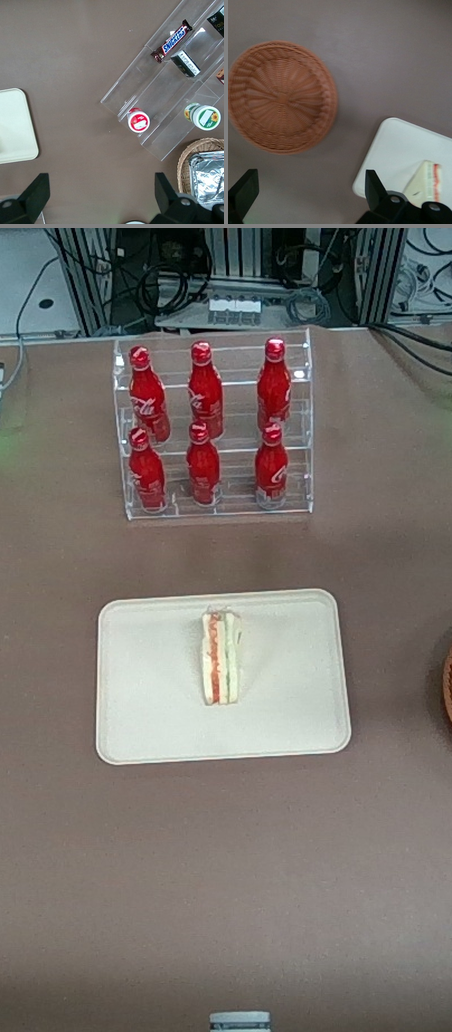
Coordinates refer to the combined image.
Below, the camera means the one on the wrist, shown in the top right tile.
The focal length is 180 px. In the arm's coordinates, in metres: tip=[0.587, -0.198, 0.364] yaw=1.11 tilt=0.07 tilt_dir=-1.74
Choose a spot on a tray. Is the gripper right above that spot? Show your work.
Tray: at (396, 148)
Where the gripper would land: (329, 111)
Offset right in the picture ≈ 0.192 m
Offset up in the picture ≈ -0.121 m
Picture right, in the arm's axes = (cos(yaw), sin(yaw)) = (cos(1.11), sin(1.11)) = (0.445, 0.896)
Picture up, in the arm's axes = (-sin(yaw), cos(yaw)) = (-0.896, 0.445)
Move = offset right × picture right + offset up × picture up = 0.192 × (0.445, 0.896) + (-0.121) × (-0.896, 0.445) = (0.194, 0.118) m
Goal = tip + move = (0.587, -0.198) + (0.194, 0.118) = (0.781, -0.080) m
Distance to move = √(0.194² + 0.118²) = 0.227 m
Lined up (within 0.02 m)? 0.227 ≥ 0.02, so no
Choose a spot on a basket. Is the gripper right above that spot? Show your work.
Basket: at (280, 97)
Where the gripper would land: (329, 111)
Offset right in the picture ≈ -0.137 m
Offset up in the picture ≈ 0.035 m
Picture right, in the arm's axes = (cos(yaw), sin(yaw)) = (cos(1.11), sin(1.11)) = (0.445, 0.896)
Picture up, in the arm's axes = (-sin(yaw), cos(yaw)) = (-0.896, 0.445)
Move = offset right × picture right + offset up × picture up = -0.137 × (0.445, 0.896) + 0.035 × (-0.896, 0.445) = (-0.092, -0.107) m
Goal = tip + move = (0.587, -0.198) + (-0.092, -0.107) = (0.495, -0.305) m
Distance to move = √((-0.092)² + (-0.107)²) = 0.141 m
Lined up (within 0.02 m)? 0.141 ≥ 0.02, so no
